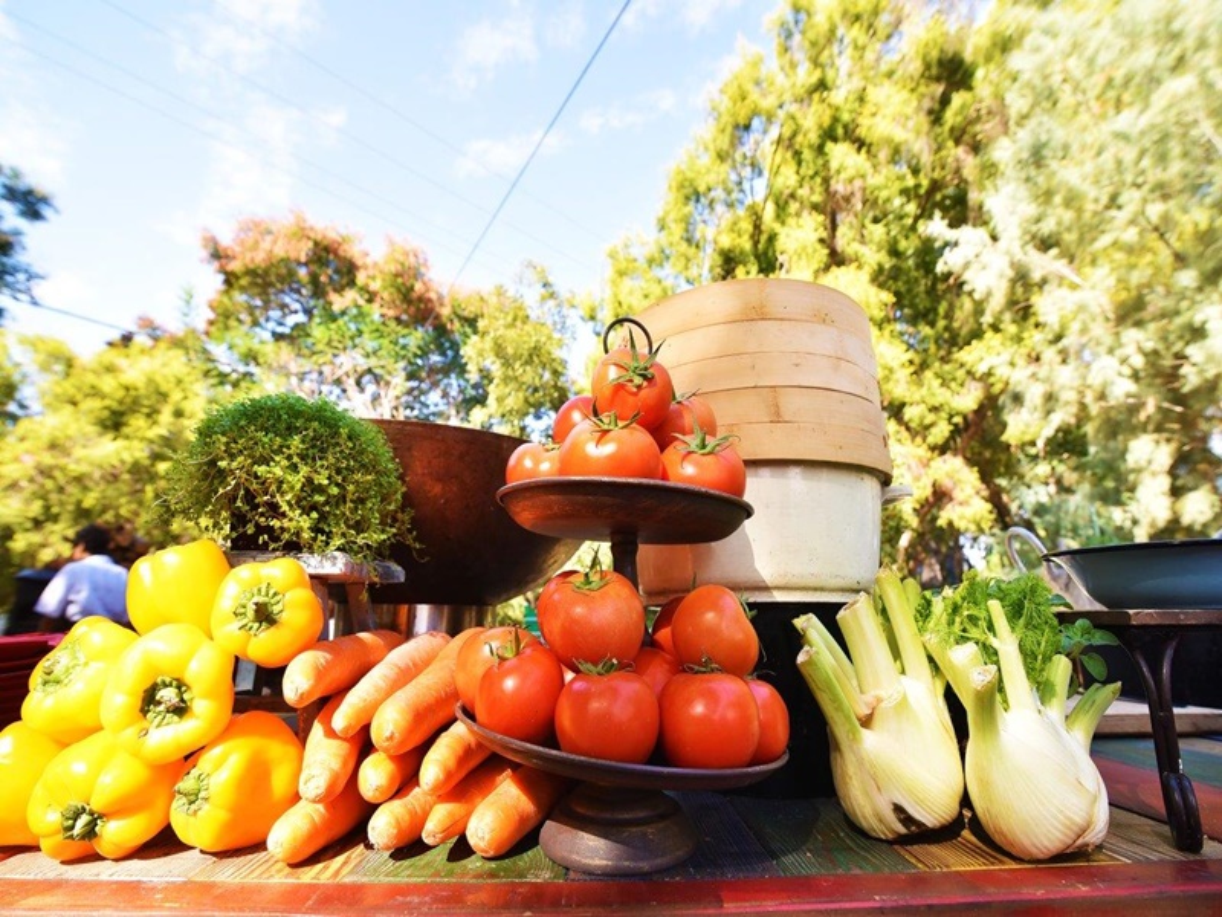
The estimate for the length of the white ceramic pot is twenty-five centimetres.
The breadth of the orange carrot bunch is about twenty centimetres.
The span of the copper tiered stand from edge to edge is twenty-seven centimetres.
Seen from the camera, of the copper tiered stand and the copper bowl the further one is the copper bowl.
